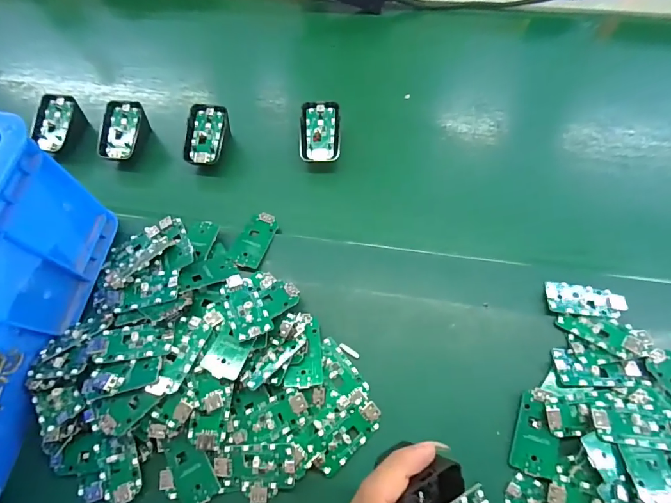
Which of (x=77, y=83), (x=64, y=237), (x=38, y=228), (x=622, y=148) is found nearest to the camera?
(x=38, y=228)

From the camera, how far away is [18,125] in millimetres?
289

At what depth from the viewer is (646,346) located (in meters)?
0.332

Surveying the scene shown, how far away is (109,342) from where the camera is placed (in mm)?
321

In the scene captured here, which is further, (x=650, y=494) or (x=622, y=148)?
(x=622, y=148)

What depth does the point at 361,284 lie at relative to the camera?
388 millimetres

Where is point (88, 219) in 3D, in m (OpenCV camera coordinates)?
(-0.236, -0.030, 0.380)

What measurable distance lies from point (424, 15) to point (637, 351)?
51.3 centimetres

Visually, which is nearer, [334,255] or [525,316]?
[525,316]

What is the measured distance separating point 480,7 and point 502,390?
0.531m

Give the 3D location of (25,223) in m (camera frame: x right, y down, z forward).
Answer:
(-0.241, -0.022, 0.310)

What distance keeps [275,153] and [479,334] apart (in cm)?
30.3

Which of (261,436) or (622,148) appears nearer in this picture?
(261,436)

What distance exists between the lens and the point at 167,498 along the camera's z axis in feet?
1.033

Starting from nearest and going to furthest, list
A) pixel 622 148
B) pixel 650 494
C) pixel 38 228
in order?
pixel 650 494 < pixel 38 228 < pixel 622 148

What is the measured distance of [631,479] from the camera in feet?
0.942

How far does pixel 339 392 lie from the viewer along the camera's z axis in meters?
0.337

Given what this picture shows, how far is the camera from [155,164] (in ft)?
1.576

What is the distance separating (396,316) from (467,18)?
479 millimetres

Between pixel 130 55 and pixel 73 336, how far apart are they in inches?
28.23

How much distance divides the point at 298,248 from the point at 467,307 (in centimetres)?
17.2

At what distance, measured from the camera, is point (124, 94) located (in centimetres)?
52.8

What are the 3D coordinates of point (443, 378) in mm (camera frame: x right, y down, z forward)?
(94, 110, 346)
